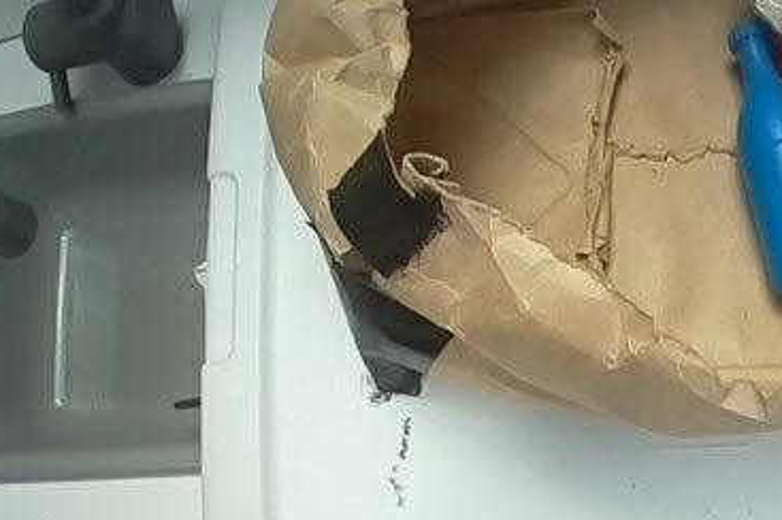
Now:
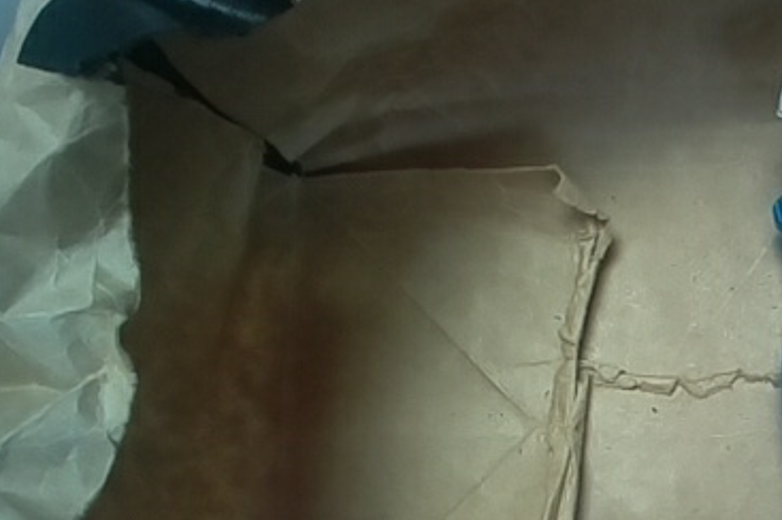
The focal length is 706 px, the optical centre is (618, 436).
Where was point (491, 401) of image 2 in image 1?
[545, 166]
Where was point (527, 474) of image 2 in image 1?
[572, 211]
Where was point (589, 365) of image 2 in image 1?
[611, 141]
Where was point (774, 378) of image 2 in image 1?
[731, 150]
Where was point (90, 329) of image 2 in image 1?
[384, 19]
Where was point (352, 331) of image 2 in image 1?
[445, 123]
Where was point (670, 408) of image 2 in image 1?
[664, 169]
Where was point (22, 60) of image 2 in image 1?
out of view
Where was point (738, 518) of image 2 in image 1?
[711, 237]
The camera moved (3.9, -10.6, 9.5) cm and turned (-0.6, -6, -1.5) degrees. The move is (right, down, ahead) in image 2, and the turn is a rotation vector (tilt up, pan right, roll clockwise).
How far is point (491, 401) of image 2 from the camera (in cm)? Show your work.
Match in image 1: (545, 166)
Lens distortion: small
Without the rotation = (545, 166) rotated by (0.6, 6, 1.5) degrees = (626, 158)
Shift in y = 158 - 401 = -243 px
Pixels from centre = 158 - 436 = -278 px
Depth = (focal length * move down - pixels from centre * move ahead) / shift = (706 * (-10.6) - (-278) * 9.5) / (-243) = (-7483.6 - (-2641)) / (-243) = -4842.6 / (-243) = 19.9 cm
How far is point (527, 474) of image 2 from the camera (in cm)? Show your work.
Match in image 1: (572, 211)
Lens distortion: small
Without the rotation = (572, 211) rotated by (0.6, 6, 1.5) degrees = (652, 203)
Shift in y = 203 - 474 = -271 px
Pixels from centre = 203 - 436 = -233 px
Depth = (focal length * move down - pixels from centre * move ahead) / shift = (706 * (-10.6) - (-233) * 9.5) / (-271) = (-7483.6 - (-2213.5)) / (-271) = -5270.1 / (-271) = 19.4 cm
